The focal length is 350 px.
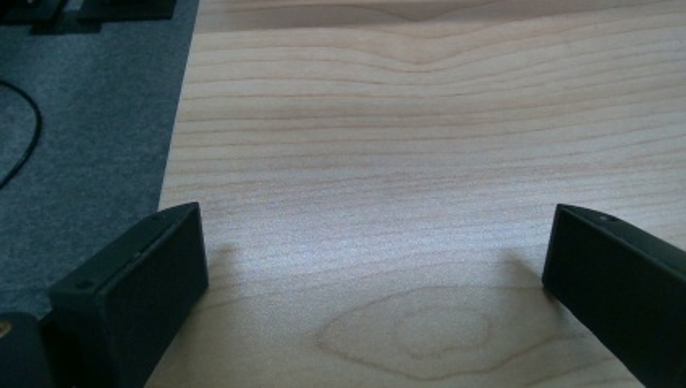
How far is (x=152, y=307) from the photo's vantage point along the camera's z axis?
0.07m

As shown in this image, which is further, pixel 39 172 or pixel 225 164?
pixel 39 172

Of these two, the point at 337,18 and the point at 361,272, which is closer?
the point at 361,272

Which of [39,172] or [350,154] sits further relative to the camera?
[39,172]

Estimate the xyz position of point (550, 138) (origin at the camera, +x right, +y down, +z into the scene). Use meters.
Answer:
(0.072, -0.019, 0.119)

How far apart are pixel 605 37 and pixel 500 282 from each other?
0.381 ft

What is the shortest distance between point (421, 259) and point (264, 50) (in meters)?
0.10

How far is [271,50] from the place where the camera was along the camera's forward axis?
13.7 cm

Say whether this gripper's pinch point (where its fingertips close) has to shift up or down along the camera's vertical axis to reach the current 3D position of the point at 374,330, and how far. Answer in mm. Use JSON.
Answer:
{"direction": "down", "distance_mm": 29}

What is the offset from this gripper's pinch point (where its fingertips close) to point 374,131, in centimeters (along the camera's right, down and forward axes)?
(0.1, -2.8, 0.8)

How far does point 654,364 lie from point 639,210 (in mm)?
63

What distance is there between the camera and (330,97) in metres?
0.13

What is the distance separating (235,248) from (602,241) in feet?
0.29

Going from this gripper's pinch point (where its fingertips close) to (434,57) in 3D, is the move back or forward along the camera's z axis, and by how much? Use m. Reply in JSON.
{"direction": "forward", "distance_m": 0.023}

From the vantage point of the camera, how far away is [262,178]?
11.2 centimetres

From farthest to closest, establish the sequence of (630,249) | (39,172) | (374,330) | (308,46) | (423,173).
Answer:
1. (39,172)
2. (308,46)
3. (423,173)
4. (374,330)
5. (630,249)

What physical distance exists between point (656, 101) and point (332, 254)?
0.13 metres

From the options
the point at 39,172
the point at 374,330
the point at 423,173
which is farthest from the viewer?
the point at 39,172

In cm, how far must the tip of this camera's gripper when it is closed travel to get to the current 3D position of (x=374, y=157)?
1.9

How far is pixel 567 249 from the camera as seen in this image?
0.08 metres

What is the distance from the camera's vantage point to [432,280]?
0.321 ft

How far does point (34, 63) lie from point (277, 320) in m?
1.18

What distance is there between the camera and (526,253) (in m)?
0.10

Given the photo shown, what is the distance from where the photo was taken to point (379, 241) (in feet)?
0.34

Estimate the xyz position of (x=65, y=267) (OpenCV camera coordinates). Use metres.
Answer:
(-0.527, 0.142, 0.663)

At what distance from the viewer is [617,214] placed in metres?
0.11

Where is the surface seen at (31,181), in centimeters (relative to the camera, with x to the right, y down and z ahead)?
(-66.6, -2.5, 74.6)
